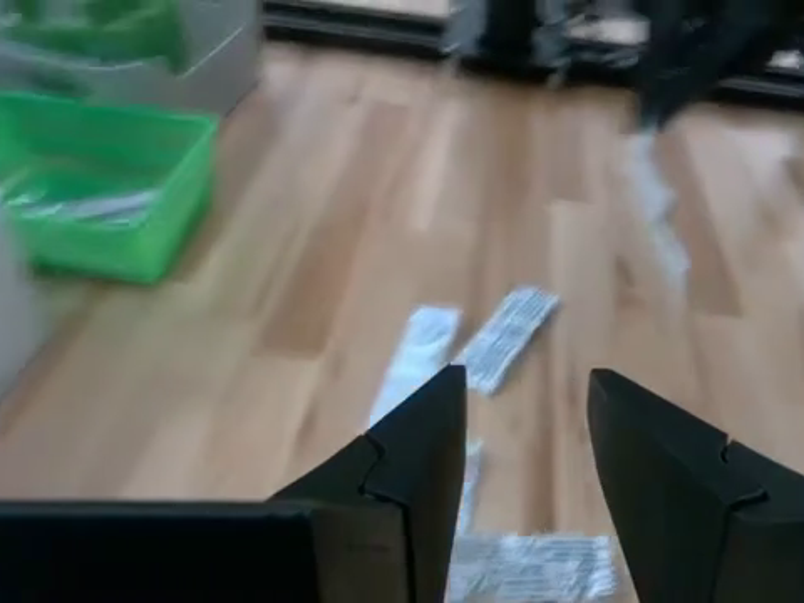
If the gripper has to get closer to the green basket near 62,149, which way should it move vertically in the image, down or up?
up
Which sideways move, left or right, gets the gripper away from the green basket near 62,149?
right
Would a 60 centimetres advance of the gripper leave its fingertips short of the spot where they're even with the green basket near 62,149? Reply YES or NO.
NO
